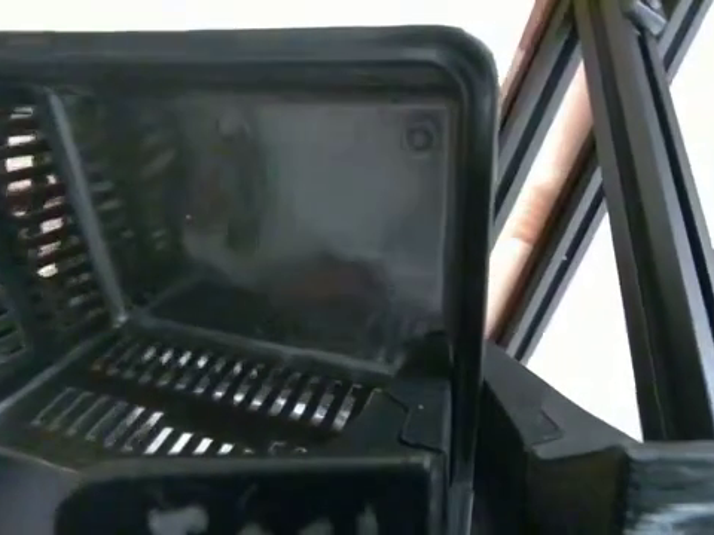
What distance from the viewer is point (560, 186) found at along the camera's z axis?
26.0 centimetres

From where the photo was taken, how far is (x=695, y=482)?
1.26 inches

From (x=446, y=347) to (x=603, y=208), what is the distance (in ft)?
0.688

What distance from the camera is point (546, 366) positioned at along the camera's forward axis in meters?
0.292

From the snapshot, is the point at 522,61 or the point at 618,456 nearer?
the point at 618,456

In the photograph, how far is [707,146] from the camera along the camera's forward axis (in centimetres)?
26.2

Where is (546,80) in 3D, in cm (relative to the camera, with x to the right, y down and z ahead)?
(9.5, -9.4, 23.2)

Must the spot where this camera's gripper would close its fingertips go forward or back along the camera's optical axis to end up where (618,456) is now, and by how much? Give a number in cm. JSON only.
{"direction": "back", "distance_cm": 7.1}

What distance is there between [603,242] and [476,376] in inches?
8.96

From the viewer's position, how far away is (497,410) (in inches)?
2.69

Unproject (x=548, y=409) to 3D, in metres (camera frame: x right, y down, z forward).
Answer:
(0.027, 0.020, 0.065)

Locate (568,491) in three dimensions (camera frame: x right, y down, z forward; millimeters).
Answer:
(21, 22, 45)

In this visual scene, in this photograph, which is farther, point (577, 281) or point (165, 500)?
point (577, 281)

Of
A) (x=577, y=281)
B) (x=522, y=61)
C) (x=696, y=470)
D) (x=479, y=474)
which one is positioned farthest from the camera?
(x=577, y=281)

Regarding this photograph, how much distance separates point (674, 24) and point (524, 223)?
0.127 m

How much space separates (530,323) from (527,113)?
0.119m

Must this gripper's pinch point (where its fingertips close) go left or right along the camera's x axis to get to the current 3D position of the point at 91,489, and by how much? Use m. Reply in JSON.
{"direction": "left", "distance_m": 0.042}

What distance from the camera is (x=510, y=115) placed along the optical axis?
0.776 ft

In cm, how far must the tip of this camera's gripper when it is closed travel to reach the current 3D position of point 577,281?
20.1

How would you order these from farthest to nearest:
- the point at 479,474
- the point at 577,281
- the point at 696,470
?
the point at 577,281 → the point at 479,474 → the point at 696,470

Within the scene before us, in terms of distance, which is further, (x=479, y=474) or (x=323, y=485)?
(x=479, y=474)

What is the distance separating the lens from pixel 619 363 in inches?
12.14

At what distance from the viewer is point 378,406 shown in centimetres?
6.9

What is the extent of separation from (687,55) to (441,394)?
0.267 metres

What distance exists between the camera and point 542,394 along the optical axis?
0.070 m

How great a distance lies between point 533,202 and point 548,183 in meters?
0.013

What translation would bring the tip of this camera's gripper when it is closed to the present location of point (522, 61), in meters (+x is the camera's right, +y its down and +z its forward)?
(0.061, -0.123, 0.127)
